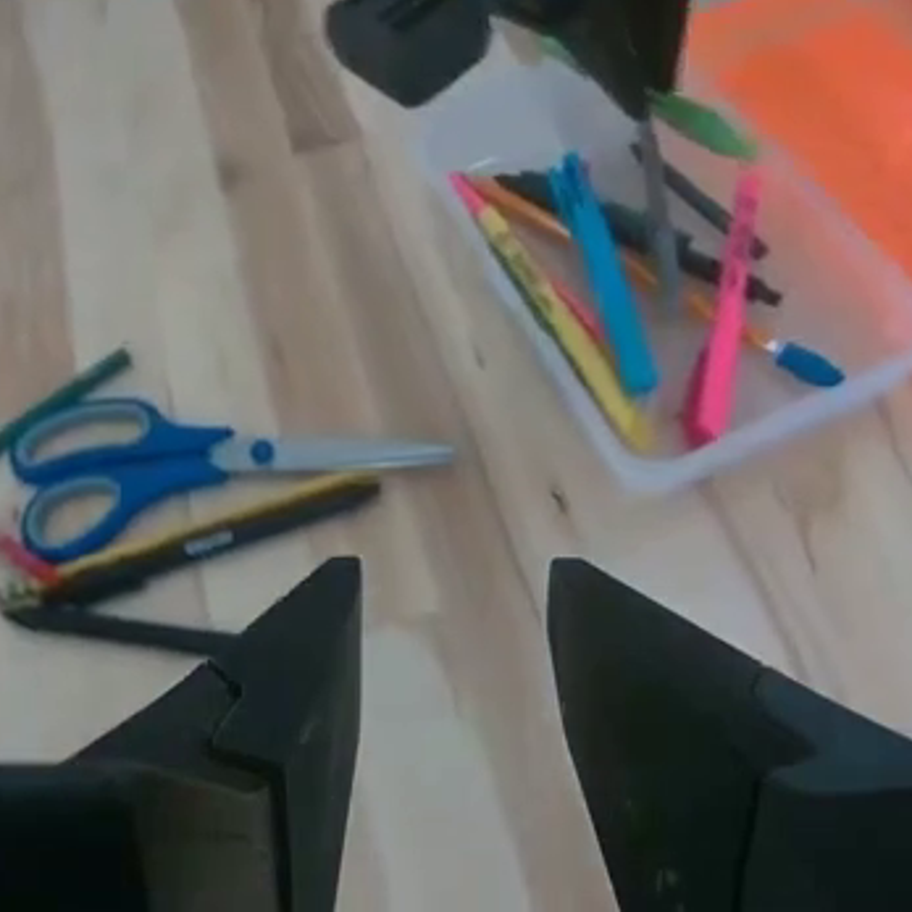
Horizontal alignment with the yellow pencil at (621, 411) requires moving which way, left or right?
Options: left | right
right
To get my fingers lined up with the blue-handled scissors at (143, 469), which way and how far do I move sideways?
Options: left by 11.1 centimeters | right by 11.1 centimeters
left by 11.1 centimeters
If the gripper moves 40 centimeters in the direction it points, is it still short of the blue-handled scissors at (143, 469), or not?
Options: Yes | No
No
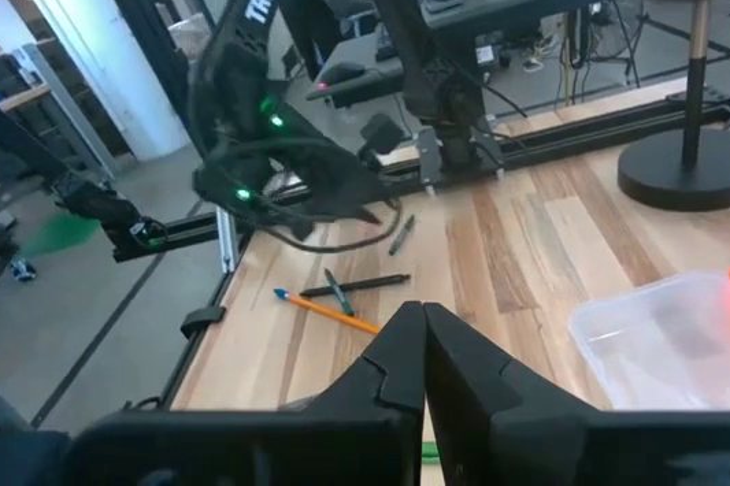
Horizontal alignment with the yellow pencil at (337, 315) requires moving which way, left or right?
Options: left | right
left
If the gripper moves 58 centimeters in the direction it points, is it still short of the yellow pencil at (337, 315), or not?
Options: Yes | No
No
